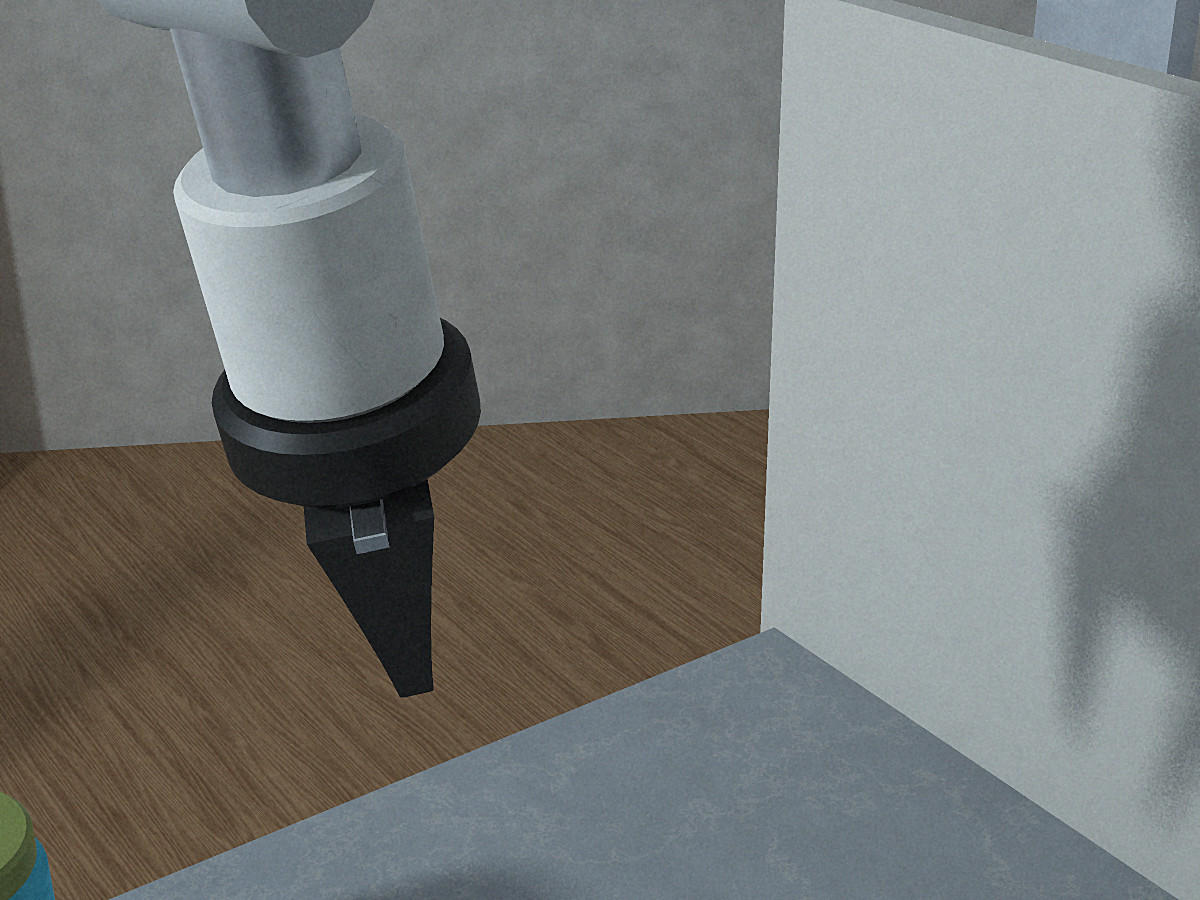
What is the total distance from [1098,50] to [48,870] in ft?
4.33

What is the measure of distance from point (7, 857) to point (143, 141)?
216.6 centimetres

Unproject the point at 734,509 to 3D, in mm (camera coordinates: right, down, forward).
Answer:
(200, 89, 2714)

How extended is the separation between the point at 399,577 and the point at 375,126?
14.4cm

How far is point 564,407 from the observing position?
2977mm

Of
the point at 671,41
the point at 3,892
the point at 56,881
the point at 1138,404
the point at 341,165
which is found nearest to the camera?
the point at 341,165

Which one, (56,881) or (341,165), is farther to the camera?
(56,881)

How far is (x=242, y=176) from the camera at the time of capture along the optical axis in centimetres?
52.3

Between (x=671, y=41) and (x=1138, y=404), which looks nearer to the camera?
(x=1138, y=404)

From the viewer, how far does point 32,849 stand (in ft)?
2.25

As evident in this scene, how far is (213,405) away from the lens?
1.914 ft

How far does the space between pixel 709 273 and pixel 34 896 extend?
2295 millimetres

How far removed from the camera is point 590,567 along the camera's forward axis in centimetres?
256.5

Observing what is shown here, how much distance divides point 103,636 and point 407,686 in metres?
1.88

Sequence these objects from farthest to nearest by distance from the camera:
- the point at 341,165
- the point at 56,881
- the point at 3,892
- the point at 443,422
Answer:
the point at 56,881, the point at 3,892, the point at 443,422, the point at 341,165

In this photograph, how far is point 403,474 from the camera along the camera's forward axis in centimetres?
56.6

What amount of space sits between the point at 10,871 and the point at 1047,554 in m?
0.47

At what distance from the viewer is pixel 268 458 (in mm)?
562

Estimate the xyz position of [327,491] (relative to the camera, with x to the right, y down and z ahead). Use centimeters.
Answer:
(-8.4, 1.3, 56.4)

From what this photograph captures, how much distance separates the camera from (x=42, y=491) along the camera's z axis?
278.0cm

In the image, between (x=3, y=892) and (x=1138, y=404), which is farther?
(x=1138, y=404)

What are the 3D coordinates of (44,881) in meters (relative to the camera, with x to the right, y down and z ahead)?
(-0.211, 0.164, 0.691)

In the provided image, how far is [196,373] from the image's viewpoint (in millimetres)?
2876
